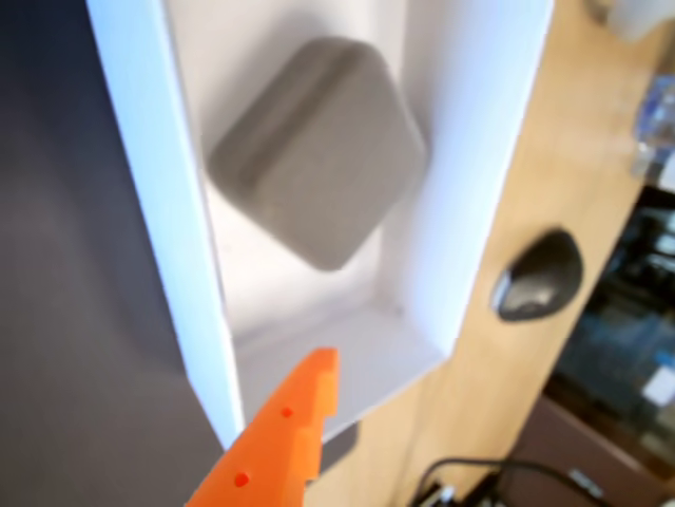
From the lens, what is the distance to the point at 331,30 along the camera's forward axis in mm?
145

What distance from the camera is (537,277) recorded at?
0.370m

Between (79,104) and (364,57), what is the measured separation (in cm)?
13.0

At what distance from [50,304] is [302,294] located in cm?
14.2

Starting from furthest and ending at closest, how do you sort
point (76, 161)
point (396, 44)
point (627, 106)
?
point (627, 106) → point (396, 44) → point (76, 161)

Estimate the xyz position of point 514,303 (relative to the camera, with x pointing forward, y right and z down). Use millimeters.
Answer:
(371, 264, 72)

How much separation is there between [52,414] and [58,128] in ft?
0.532

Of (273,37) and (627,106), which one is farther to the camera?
(627,106)

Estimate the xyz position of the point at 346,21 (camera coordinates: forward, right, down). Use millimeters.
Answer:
(147, 9, -132)

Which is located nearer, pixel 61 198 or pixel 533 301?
pixel 61 198

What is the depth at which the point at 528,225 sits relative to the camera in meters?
0.338

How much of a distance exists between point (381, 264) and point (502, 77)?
0.487 feet

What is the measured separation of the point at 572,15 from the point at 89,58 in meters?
0.390

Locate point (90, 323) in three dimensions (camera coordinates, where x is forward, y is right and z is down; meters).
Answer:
(0.145, -0.135, 0.039)

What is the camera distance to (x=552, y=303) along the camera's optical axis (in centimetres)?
39.1

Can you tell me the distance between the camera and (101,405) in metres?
0.164

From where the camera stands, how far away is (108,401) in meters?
0.165

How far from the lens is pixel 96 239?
0.133 meters

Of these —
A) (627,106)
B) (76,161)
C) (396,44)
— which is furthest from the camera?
(627,106)

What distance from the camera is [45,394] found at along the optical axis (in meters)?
0.145

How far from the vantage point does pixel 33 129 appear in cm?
10.7

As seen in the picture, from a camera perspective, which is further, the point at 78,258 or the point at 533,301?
the point at 533,301
